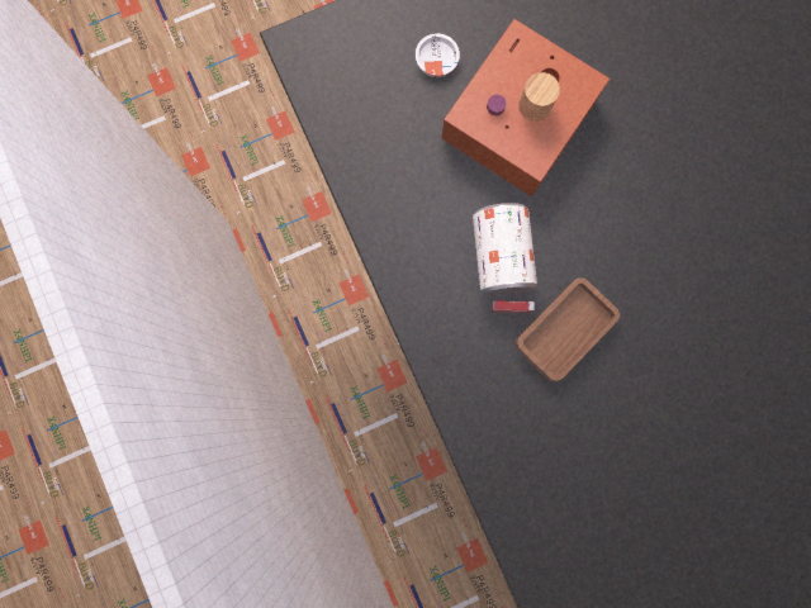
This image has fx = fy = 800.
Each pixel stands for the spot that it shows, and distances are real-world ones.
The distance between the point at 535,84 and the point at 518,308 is 28.6 cm.
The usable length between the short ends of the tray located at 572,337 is 11.5 cm.
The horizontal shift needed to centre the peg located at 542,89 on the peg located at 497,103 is 5.1 cm.
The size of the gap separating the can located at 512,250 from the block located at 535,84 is 3.0 cm.
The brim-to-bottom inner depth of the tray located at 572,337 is 1.9 cm.
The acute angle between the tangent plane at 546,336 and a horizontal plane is 0°.
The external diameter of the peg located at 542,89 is 4.3 cm.
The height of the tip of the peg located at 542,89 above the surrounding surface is 5.4 cm.
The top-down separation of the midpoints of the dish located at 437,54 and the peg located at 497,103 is 12.4 cm.
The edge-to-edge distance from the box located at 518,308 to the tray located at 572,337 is 1.0 cm.
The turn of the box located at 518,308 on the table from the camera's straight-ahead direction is 90°.
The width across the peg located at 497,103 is 2.4 cm.
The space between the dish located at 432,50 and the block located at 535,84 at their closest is 3.9 cm.
